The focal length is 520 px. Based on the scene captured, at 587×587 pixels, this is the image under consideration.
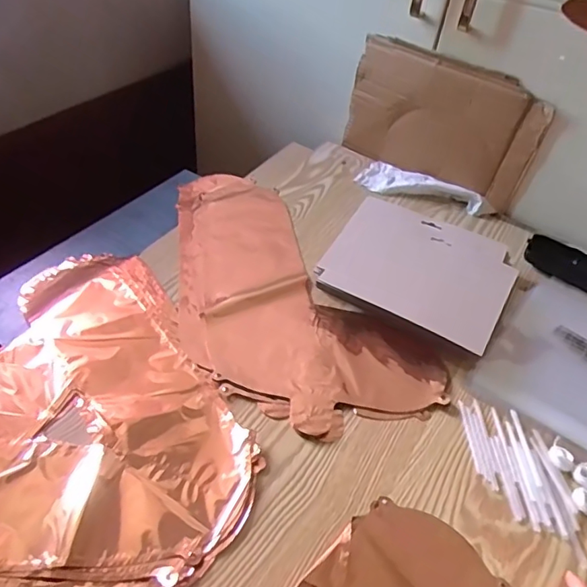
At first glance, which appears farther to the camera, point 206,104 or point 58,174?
point 206,104

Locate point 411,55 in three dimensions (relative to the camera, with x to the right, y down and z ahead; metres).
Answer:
(0.167, -0.339, 0.757)

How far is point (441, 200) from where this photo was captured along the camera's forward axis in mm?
821

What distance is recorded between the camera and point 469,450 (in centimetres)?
50.7

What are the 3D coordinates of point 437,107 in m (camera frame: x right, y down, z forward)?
(0.209, -0.271, 0.774)

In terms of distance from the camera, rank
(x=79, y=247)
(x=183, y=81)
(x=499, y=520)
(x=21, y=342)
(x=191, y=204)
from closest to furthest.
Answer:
(x=499, y=520)
(x=21, y=342)
(x=79, y=247)
(x=191, y=204)
(x=183, y=81)

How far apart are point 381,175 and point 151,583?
0.660 m

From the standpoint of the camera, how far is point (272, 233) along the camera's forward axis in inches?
28.16

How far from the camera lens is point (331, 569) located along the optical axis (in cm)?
41.1

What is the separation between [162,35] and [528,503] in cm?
140.8

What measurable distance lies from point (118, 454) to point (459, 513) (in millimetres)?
310

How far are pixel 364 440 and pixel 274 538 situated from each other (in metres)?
0.130

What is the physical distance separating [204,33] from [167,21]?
0.459 m

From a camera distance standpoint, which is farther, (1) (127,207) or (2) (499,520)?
(1) (127,207)

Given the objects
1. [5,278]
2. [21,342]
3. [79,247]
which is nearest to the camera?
[21,342]

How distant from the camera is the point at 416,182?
2.671 feet

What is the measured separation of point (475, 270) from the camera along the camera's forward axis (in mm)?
650

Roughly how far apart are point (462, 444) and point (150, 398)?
312 mm

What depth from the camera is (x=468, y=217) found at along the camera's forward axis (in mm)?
789

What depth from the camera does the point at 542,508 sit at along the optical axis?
471 millimetres

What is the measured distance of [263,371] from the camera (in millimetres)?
545

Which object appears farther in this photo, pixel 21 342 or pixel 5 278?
pixel 5 278

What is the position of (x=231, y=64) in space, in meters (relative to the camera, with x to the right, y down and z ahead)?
(-0.129, -0.473, 1.075)
